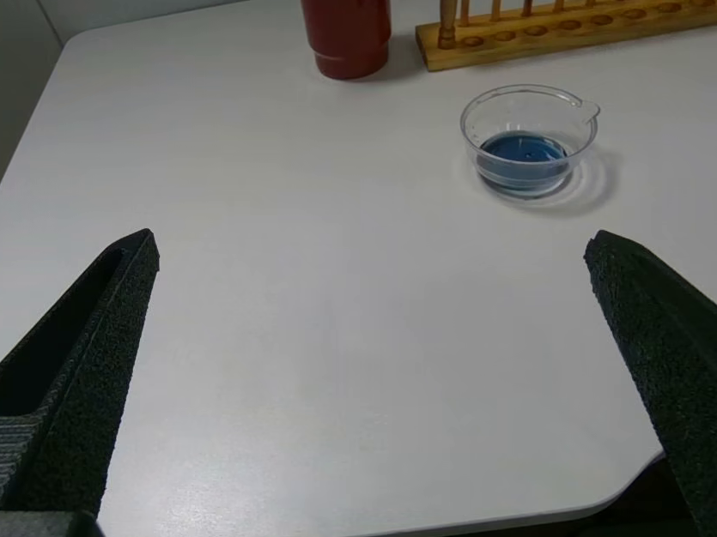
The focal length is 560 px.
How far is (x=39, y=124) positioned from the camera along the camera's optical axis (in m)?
0.517

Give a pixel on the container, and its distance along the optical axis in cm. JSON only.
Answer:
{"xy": [528, 141], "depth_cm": 41.7}

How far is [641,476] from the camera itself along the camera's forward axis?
26.5 cm

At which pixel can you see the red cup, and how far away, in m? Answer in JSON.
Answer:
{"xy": [346, 20], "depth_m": 0.465}

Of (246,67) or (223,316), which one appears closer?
(223,316)

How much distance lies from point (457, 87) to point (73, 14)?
0.482 metres

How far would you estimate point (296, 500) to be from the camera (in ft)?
0.893

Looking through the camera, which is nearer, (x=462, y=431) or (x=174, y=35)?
(x=462, y=431)

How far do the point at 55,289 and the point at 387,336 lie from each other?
0.239 metres

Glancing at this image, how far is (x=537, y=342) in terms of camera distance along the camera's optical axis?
1.031ft

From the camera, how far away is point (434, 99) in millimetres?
458

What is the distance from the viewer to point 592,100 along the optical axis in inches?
17.43

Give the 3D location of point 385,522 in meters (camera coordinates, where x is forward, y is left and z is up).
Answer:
(0.262, -0.013, -0.120)

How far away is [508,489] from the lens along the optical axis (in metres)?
0.267

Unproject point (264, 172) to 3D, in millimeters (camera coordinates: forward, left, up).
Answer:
(430, 74, 75)

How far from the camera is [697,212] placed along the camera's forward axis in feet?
1.179

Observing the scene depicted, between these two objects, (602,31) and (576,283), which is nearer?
(576,283)

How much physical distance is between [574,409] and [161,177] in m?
0.344

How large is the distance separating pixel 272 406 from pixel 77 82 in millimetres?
444
